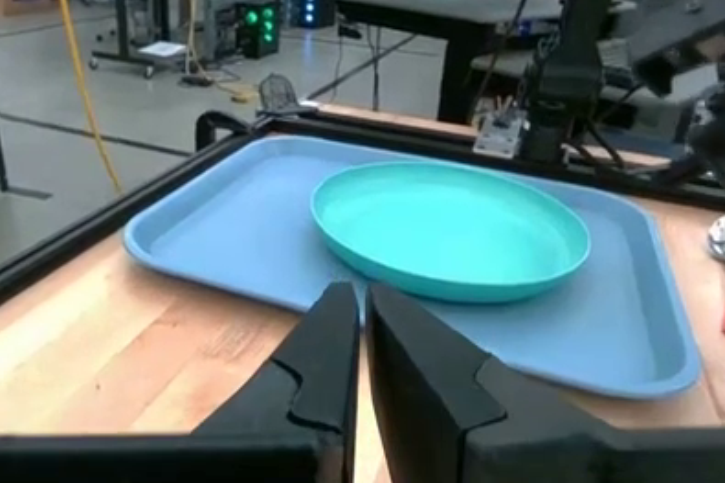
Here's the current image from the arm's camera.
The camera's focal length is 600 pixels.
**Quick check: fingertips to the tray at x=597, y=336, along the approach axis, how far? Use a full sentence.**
Along the gripper's pointing direction, the tray at x=597, y=336 lies ahead of the fingertips by 28.1 cm.

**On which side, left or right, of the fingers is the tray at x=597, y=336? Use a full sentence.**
Relative to the gripper, the tray at x=597, y=336 is on the right.

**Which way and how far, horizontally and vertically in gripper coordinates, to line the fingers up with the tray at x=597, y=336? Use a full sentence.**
It's 21.0 cm right and 19.2 cm down in the gripper's frame.

